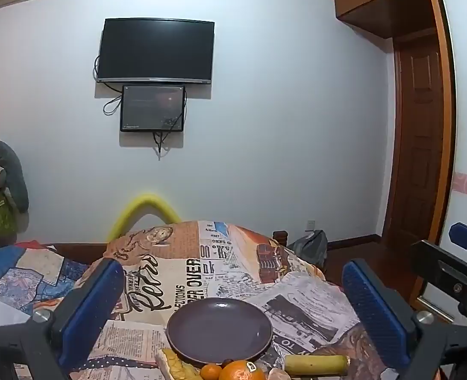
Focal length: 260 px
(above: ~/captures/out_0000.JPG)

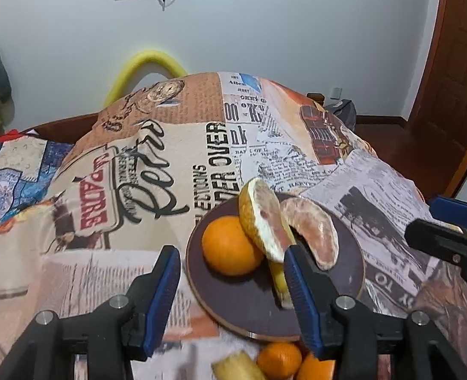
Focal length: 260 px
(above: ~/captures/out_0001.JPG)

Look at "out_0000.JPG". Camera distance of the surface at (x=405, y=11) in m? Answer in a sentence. The range from the camera to the surface at (x=405, y=11) is 1.31 m.
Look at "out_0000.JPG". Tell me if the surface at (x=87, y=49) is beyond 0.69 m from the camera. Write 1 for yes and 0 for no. 1
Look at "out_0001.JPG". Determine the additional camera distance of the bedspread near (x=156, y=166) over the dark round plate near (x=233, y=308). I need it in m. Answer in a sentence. The camera's distance to the bedspread near (x=156, y=166) is greater than its distance to the dark round plate near (x=233, y=308) by 0.21 m.
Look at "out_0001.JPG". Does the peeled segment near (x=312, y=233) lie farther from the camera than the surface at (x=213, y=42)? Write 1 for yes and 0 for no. 0
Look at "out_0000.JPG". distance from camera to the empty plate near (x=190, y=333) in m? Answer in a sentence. From where the picture was taken, the empty plate near (x=190, y=333) is about 0.43 m away.
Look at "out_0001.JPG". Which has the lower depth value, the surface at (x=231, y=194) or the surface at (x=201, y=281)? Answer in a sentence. Between the surface at (x=231, y=194) and the surface at (x=201, y=281), the lens is nearest to the surface at (x=201, y=281).
